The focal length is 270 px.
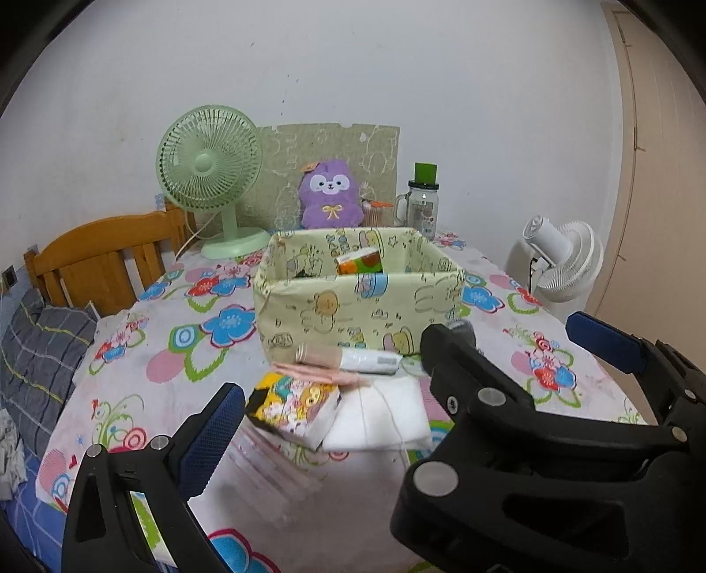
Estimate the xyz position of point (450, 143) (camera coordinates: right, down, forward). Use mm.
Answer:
(268, -467, 633)

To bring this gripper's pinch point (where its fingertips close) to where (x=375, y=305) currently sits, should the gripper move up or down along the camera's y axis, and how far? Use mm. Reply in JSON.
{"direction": "up", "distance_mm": 37}

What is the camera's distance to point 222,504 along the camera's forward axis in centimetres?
14.5

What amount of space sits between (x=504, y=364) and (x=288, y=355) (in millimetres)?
240

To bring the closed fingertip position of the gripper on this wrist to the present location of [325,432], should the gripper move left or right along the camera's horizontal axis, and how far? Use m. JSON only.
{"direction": "left", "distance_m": 0.023}

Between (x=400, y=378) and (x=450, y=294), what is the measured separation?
9.4 centimetres

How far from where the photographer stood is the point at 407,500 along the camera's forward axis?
4.0cm

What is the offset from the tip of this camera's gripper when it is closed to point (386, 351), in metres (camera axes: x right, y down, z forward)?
(0.030, 0.008, 0.130)

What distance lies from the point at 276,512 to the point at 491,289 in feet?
1.47

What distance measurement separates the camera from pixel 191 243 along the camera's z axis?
64.3 centimetres

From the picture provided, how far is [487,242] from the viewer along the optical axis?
2.676 feet

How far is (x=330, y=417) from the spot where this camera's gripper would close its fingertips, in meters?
0.08

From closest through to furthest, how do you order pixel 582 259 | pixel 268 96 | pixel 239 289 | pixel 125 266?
pixel 239 289
pixel 268 96
pixel 582 259
pixel 125 266

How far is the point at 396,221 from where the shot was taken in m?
0.72

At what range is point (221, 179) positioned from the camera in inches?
16.35

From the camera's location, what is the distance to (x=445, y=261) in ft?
0.91

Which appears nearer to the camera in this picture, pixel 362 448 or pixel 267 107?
pixel 362 448

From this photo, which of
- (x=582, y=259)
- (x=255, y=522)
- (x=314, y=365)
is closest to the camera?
(x=255, y=522)

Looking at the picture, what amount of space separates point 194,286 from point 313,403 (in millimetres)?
362

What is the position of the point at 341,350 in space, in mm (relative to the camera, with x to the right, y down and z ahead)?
(-13, 39, 244)

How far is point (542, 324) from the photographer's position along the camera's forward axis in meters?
0.35

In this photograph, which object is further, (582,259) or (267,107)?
(582,259)

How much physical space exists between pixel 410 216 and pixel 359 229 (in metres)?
0.29

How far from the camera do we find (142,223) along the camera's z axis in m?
0.57

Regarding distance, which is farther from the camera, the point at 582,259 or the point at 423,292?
the point at 582,259

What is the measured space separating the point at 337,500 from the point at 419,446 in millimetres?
79

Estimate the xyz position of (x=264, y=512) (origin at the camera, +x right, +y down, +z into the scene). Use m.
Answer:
(-0.066, 0.147, 0.146)
